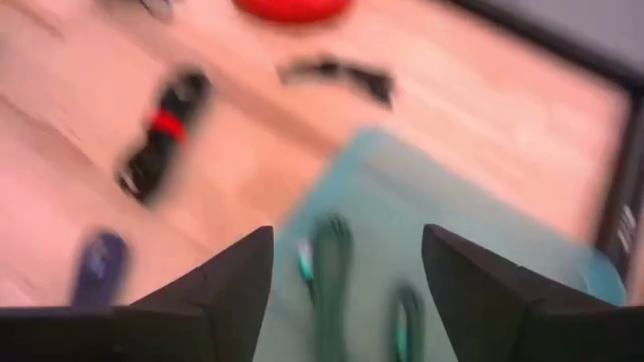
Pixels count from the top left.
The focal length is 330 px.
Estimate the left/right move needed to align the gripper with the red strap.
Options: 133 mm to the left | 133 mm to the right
133 mm to the left
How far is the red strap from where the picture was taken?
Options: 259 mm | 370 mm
259 mm
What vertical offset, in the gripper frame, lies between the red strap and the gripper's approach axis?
9 mm up
